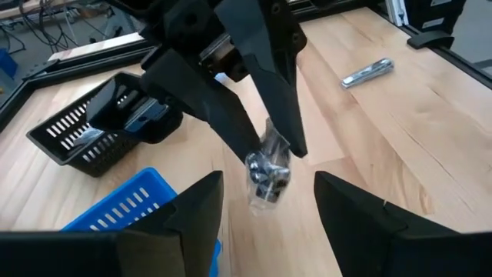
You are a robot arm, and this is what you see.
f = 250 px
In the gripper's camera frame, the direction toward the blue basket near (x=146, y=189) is down.
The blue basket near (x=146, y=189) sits 0.237 meters from the camera.
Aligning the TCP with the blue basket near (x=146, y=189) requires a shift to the left.
